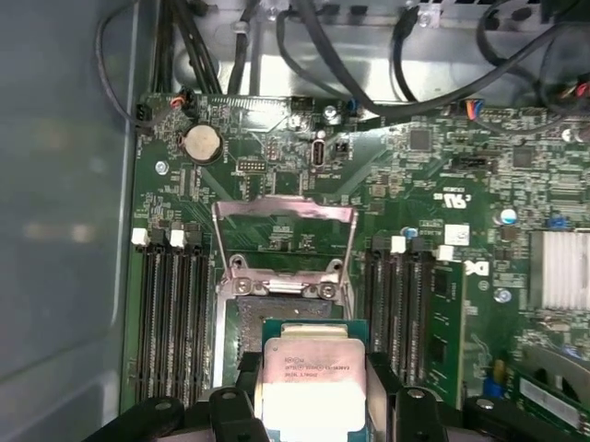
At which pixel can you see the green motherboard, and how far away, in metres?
(433, 185), 0.205 metres

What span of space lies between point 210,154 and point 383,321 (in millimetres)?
133

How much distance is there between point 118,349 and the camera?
203 mm

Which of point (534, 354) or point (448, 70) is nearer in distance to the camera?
point (534, 354)

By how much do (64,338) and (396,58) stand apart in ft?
0.748

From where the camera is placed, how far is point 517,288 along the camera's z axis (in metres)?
0.202

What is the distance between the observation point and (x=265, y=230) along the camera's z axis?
0.676 ft

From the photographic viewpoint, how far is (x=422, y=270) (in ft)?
0.651

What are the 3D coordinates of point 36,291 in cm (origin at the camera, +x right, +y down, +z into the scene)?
(-9.9, 2.6, 13.9)

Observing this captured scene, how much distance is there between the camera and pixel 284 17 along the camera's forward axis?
0.732 ft

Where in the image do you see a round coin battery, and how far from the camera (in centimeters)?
[202,143], 20.3 centimeters

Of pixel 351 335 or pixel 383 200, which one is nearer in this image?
pixel 351 335

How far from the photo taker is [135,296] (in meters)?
0.204

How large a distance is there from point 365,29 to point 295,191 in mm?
112

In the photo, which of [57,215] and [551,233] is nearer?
[57,215]

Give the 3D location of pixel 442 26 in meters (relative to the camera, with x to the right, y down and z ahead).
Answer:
(0.092, -0.122, 0.223)

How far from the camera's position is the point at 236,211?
205mm

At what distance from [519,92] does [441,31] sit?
0.060 metres

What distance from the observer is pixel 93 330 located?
0.590ft

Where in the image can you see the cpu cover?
(283, 210)
